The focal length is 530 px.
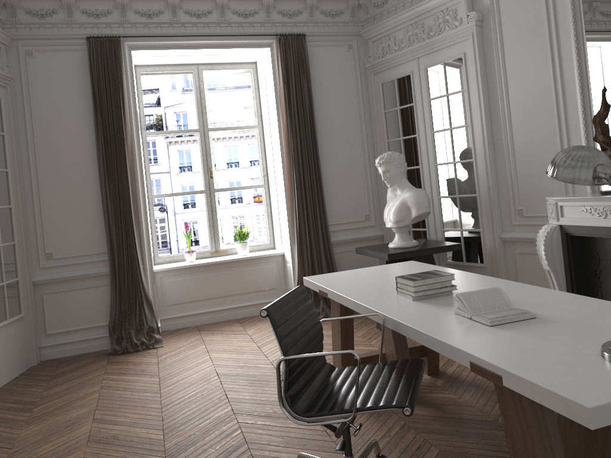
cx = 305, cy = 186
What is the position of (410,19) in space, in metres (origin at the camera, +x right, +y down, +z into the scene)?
(1.08, -1.73, 5.46)

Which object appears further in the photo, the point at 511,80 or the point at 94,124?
the point at 94,124

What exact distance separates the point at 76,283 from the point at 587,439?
4.68 meters

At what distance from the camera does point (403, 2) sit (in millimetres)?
5617

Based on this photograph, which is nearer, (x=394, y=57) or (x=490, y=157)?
(x=490, y=157)

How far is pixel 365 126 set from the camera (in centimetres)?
619

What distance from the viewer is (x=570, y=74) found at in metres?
4.19

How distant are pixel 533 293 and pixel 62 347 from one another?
444 cm

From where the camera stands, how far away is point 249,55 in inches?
244

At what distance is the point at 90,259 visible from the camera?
5.27m

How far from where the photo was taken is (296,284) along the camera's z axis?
5.74 m

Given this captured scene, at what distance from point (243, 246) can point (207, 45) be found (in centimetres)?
229

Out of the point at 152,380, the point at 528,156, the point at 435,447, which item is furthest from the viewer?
the point at 528,156

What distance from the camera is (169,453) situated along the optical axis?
2.94m

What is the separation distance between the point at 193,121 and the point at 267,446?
6949 millimetres

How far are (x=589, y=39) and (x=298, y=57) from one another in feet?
9.72

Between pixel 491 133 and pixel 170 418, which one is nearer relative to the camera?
pixel 170 418

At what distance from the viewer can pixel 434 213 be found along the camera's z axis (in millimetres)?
5449

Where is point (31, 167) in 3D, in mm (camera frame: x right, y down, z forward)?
(-2668, -179, 5143)

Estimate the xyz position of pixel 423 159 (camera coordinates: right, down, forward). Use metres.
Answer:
(1.23, -0.28, 5.52)

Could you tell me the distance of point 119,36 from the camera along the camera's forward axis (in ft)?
17.5

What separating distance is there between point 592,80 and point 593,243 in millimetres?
1218

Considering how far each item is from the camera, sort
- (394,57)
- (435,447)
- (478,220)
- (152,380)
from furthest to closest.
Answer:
(394,57) → (478,220) → (152,380) → (435,447)
